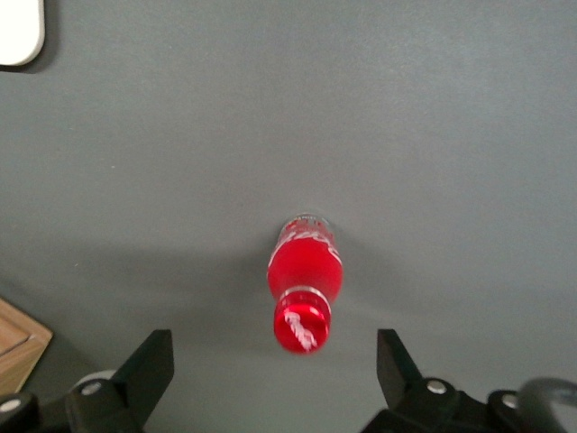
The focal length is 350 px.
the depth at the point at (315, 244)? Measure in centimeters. 23.2
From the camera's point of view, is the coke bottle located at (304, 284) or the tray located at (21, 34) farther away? tray
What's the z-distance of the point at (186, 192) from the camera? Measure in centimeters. 33.5
